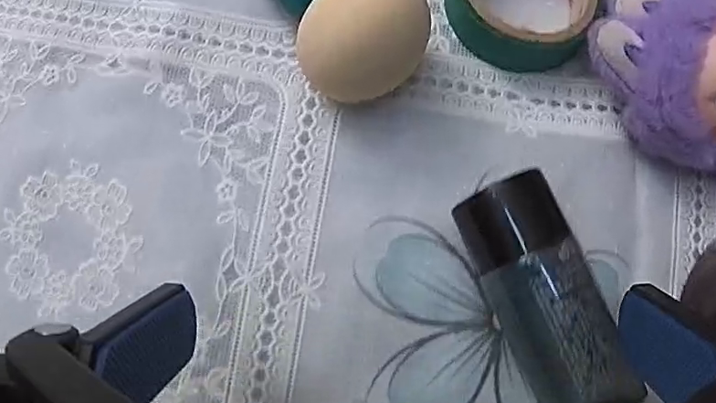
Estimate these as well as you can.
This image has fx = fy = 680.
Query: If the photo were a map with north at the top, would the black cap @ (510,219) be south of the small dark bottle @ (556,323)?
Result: no
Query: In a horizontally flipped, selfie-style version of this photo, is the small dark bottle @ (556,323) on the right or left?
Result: left
